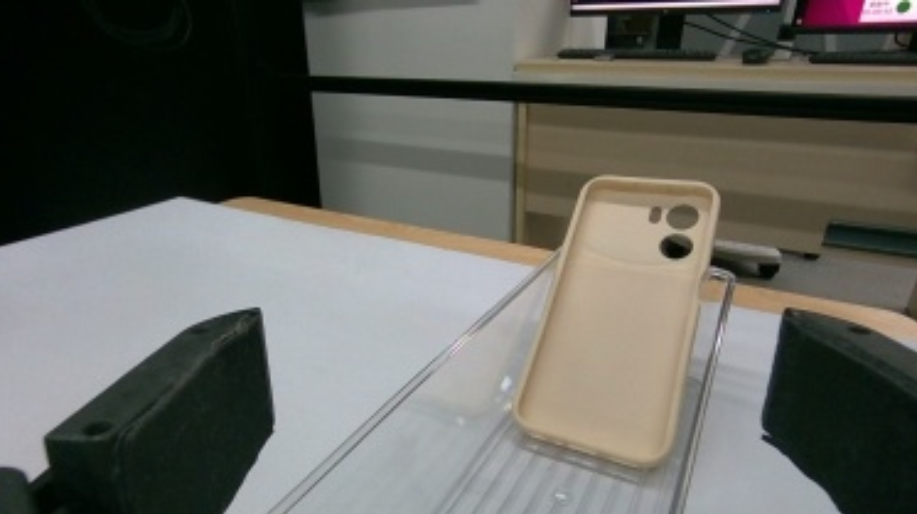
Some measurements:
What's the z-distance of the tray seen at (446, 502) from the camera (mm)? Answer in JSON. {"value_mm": 236}
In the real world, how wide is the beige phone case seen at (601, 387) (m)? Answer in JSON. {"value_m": 0.079}
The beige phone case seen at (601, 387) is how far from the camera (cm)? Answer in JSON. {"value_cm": 27.3}
